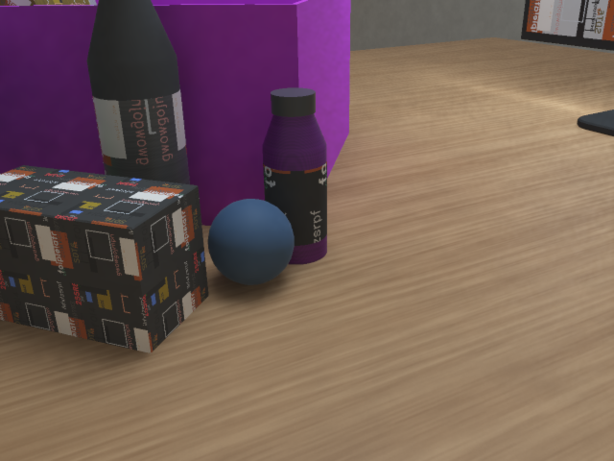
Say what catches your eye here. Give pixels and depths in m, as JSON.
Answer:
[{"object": "box", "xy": [100, 254], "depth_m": 0.318}]

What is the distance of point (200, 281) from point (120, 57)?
0.154 meters

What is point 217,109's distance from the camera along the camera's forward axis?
0.454 metres

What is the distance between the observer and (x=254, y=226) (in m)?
0.373

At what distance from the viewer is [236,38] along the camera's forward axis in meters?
0.430

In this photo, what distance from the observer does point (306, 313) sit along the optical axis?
1.216 feet

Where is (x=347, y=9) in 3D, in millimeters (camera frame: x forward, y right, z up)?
(669, 45, 245)

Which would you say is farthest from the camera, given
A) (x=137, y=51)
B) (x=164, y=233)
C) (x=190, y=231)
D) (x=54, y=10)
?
(x=54, y=10)

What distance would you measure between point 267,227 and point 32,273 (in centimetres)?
13.8

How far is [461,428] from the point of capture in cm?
27.8

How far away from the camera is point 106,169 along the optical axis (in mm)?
432

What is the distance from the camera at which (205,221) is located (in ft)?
1.624

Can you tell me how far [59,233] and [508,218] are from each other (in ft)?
1.136

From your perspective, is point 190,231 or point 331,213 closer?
point 190,231

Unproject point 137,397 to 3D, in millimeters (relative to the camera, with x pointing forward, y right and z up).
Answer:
(302, -85, -83)

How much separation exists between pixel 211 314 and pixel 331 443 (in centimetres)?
13.0

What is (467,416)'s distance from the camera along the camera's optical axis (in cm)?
28.5
